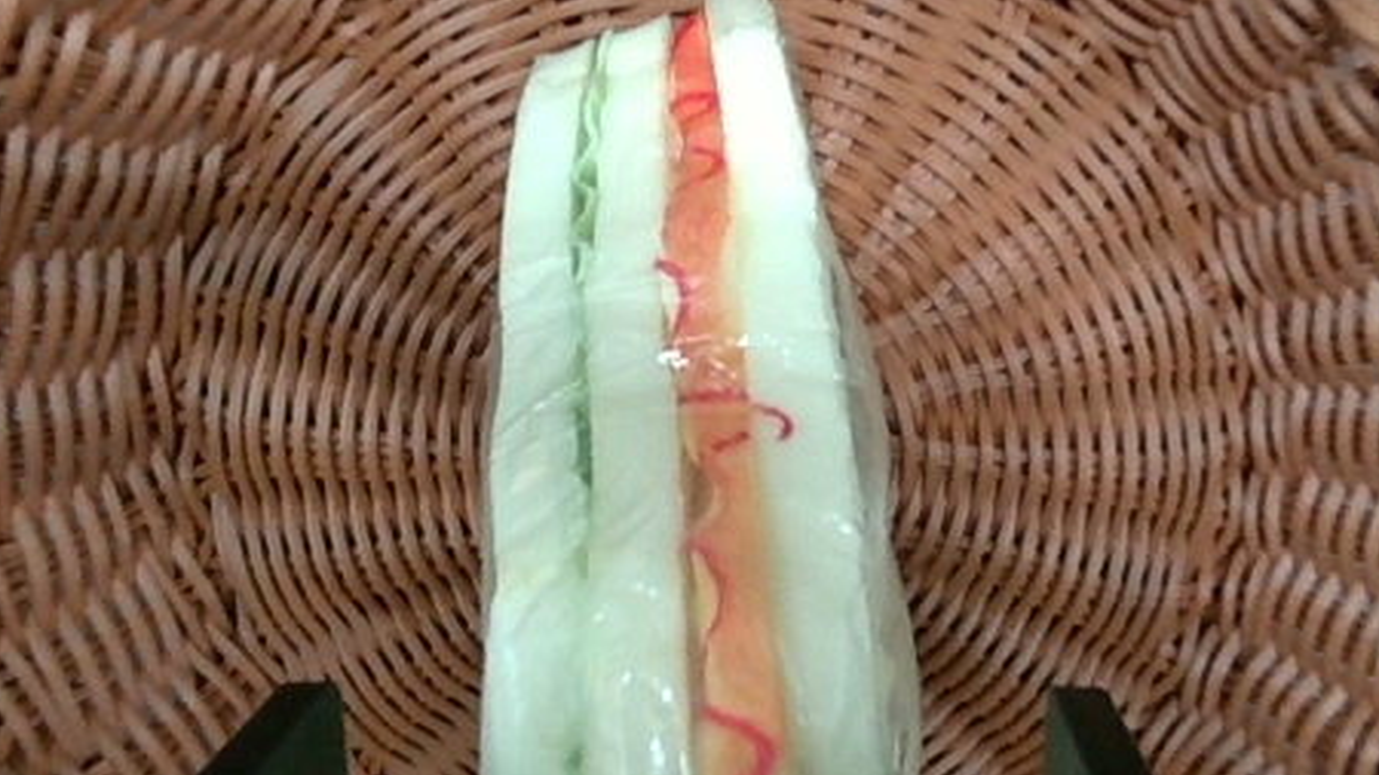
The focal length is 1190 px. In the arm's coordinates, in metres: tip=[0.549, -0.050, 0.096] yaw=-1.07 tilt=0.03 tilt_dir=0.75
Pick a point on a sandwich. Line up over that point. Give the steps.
Sandwich: pixel (694, 494)
Going straight down, the gripper lands at: (705, 705)
Error right in the image: about -0.001 m
Error up in the image: about 0.031 m
Image right, in the arm's axes = (cos(yaw), sin(yaw)) = (cos(-1.07), sin(-1.07)) = (0.480, -0.877)
Image up, in the arm's axes = (-sin(yaw), cos(yaw)) = (0.877, 0.480)
Move = error right * image right + error up * image up = -0.001 * (0.480, -0.877) + 0.031 * (0.877, 0.480) = (0.027, 0.016) m
New position = tip + move = (0.549, -0.050) + (0.027, 0.016) = (0.576, -0.034) m
Distance to move = sqrt(0.027^2 + 0.016^2) = 0.031 m
Lined up already (within 0.02 m)? 0.031 >= 0.02, so no
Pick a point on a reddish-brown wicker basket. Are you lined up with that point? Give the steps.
Reddish-brown wicker basket: pixel (1248, 277)
Going straight down, the gripper lands at: (705, 705)
Error right in the image: about 0.102 m
Error up in the image: about 0.050 m
Image right, in the arm's axes = (cos(yaw), sin(yaw)) = (cos(-1.07), sin(-1.07)) = (0.480, -0.877)
Image up, in the arm's axes = (-sin(yaw), cos(yaw)) = (0.877, 0.480)
Move = error right * image right + error up * image up = 0.102 * (0.480, -0.877) + 0.050 * (0.877, 0.480) = (0.093, -0.065) m
New position = tip + move = (0.549, -0.050) + (0.093, -0.065) = (0.642, -0.115) m
Distance to move = sqrt(0.093^2 + (-0.065)^2) = 0.113 m
Lined up (within 0.02 m)? 0.113 >= 0.02, so no
